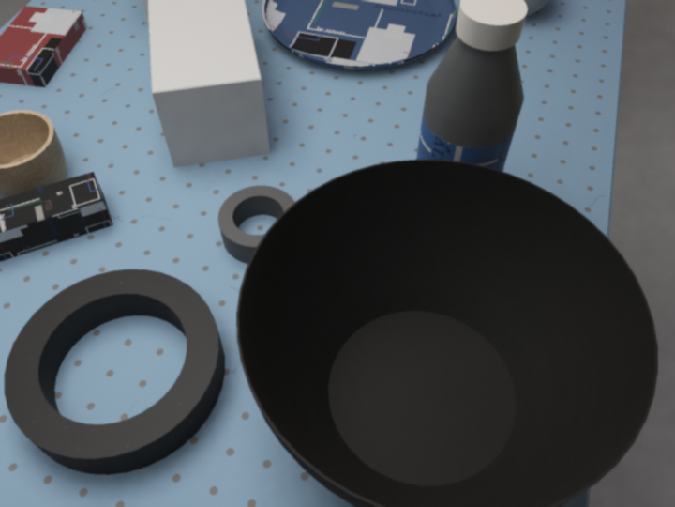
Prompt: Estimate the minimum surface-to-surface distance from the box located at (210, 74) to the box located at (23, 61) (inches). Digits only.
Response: 3.0

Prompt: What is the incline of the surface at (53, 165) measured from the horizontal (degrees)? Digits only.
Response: 87

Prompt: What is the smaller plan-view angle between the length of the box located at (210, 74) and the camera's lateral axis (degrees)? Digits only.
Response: 78

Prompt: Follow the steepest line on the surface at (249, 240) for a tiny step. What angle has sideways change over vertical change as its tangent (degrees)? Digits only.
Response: 89

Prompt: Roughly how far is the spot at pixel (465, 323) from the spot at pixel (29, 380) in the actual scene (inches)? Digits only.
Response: 9.3

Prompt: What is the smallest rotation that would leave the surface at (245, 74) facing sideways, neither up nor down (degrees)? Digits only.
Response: 89

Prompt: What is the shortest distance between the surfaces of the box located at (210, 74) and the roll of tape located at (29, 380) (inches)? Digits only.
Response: 4.1

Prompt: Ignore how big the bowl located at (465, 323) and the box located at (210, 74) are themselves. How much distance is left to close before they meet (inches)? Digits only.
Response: 4.7

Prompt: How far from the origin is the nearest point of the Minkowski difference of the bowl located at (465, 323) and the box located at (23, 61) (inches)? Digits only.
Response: 11.6

